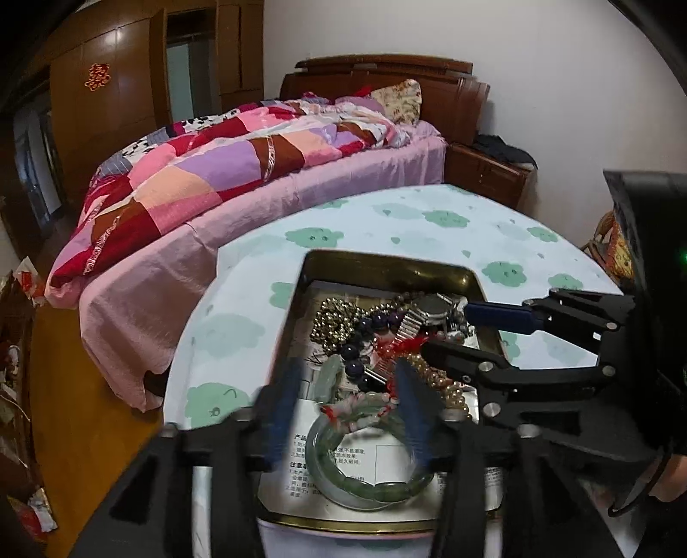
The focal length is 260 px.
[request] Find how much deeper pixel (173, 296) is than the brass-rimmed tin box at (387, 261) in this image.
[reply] 15 inches.
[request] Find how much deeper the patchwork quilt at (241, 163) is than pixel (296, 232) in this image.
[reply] 15 inches.
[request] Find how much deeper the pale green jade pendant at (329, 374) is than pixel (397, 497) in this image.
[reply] 3 inches.
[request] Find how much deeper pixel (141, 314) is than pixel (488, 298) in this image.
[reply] 12 inches.
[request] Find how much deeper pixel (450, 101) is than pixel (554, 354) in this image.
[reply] 41 inches.
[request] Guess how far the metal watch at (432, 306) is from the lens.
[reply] 8 inches.
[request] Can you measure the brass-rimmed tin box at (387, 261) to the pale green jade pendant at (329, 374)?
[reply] 4 inches.
